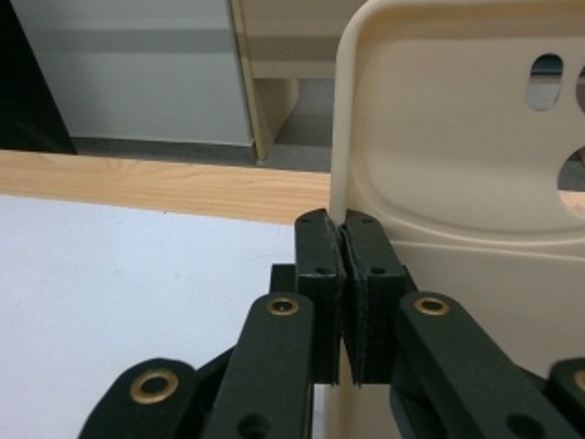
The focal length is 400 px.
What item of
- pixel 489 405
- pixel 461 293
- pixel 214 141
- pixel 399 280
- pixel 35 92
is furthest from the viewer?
pixel 214 141

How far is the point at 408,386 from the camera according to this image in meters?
0.073

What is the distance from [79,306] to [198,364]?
88 mm

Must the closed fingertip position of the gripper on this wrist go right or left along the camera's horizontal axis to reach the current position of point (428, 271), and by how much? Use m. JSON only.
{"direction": "right", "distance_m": 0.038}

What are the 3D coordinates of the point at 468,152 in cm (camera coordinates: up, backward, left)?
(2.2, -13.2, -5.9)

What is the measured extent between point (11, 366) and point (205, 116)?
4.419 ft

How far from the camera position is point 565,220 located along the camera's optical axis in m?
0.130

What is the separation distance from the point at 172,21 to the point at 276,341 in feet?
4.626

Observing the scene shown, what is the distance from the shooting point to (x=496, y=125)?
0.127 meters

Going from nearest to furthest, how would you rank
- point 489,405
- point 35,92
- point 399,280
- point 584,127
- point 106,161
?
point 489,405
point 399,280
point 584,127
point 106,161
point 35,92

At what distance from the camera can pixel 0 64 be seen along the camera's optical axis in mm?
1169

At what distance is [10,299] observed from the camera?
0.242 meters

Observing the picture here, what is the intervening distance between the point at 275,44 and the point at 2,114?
0.879 m

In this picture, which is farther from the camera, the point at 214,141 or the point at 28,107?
the point at 214,141

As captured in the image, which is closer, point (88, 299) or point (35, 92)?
point (88, 299)

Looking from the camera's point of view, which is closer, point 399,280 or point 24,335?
point 399,280

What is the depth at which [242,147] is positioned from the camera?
151.2 centimetres

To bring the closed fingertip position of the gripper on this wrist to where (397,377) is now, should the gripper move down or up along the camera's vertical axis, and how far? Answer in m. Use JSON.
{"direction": "down", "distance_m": 0.023}

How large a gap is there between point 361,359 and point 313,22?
1259 millimetres

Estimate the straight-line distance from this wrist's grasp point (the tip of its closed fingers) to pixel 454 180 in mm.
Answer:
55

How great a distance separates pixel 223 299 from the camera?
0.229 metres

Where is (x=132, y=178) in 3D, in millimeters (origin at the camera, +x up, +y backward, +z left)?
(39, -376, 150)

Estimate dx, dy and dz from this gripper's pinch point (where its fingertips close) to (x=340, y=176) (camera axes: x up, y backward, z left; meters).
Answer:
(0.022, -0.010, -0.004)

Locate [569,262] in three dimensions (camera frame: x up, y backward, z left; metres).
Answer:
(-0.015, -0.133, -0.095)

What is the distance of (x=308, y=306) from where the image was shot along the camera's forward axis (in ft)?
0.242

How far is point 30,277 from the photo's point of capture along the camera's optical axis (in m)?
0.256

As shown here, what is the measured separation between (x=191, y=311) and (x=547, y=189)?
18.1 centimetres
